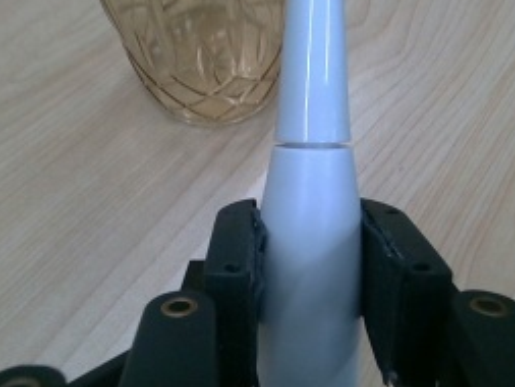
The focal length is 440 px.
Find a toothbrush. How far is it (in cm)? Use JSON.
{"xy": [310, 206], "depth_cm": 9.1}
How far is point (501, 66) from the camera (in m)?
0.219
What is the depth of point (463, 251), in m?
0.192
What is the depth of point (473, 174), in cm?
20.2
